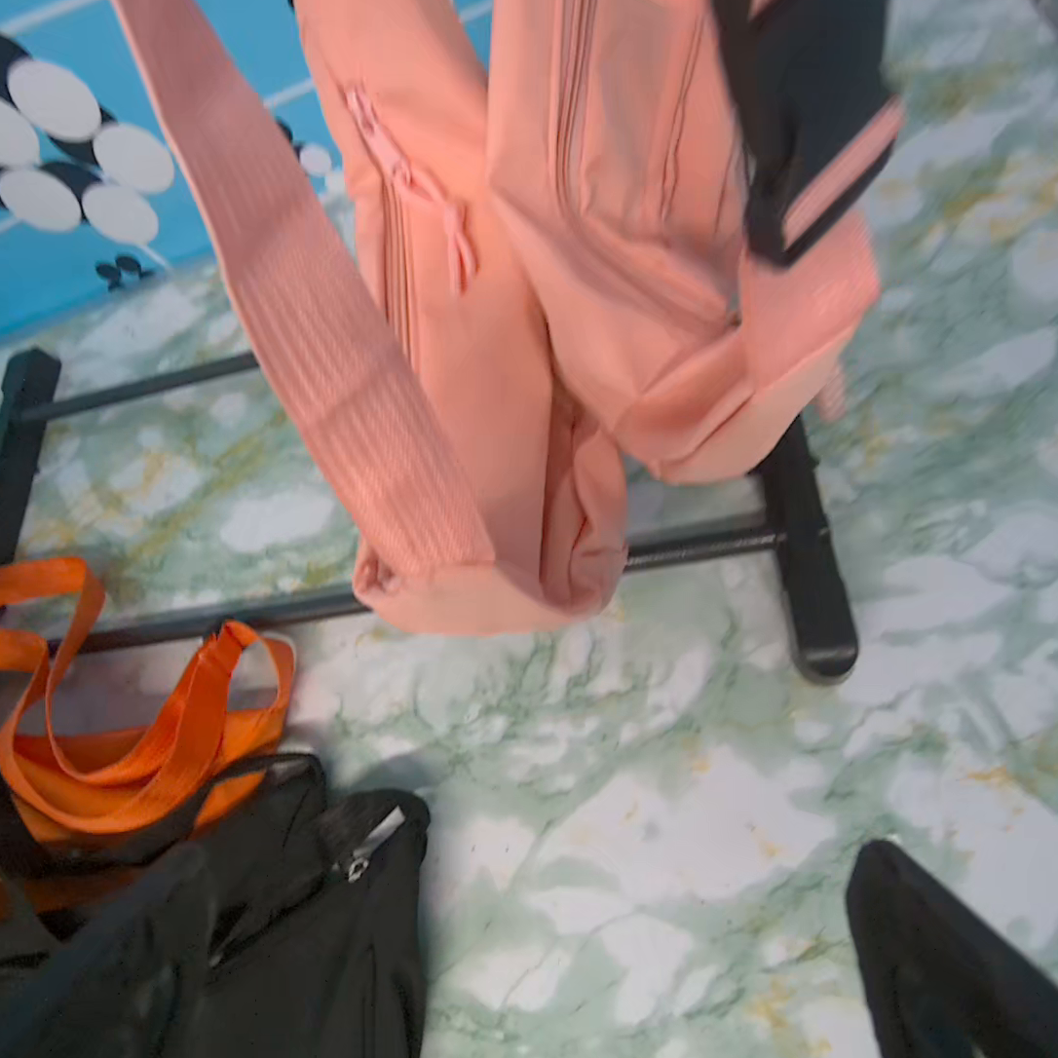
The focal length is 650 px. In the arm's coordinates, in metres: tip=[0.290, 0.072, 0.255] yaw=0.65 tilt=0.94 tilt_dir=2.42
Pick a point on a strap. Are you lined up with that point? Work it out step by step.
Strap: at (336, 368)
Going straight down, the gripper lands at: (650, 862)
Offset right in the picture ≈ -0.050 m
Offset up in the picture ≈ 0.105 m
Picture right, in the arm's axes = (cos(yaw), sin(yaw)) = (cos(0.65), sin(0.65)) = (0.796, 0.605)
Picture up, in the arm's axes = (-sin(yaw), cos(yaw)) = (-0.605, 0.796)
Move = offset right · picture right + offset up · picture up = -0.050 · (0.796, 0.605) + 0.105 · (-0.605, 0.796) = (-0.103, 0.053) m
Target = tip + move = (0.290, 0.072) + (-0.103, 0.053) = (0.187, 0.125) m
Distance to move = √((-0.103)² + 0.053²) = 0.116 m
Lined up (within 0.02 m)? 0.116 ≥ 0.02, so no
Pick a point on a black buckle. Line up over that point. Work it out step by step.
Black buckle: at (804, 56)
Going straight down, the gripper lands at: (650, 862)
Offset right in the picture ≈ 0.059 m
Offset up in the picture ≈ 0.127 m
Picture right, in the arm's axes = (cos(yaw), sin(yaw)) = (cos(0.65), sin(0.65)) = (0.796, 0.605)
Picture up, in the arm's axes = (-sin(yaw), cos(yaw)) = (-0.605, 0.796)
Move = offset right · picture right + offset up · picture up = 0.059 · (0.796, 0.605) + 0.127 · (-0.605, 0.796) = (-0.030, 0.137) m
Target = tip + move = (0.290, 0.072) + (-0.030, 0.137) = (0.260, 0.209) m
Distance to move = √((-0.030)² + 0.137²) = 0.140 m
Already lined up (within 0.02 m)? 0.140 ≥ 0.02, so no
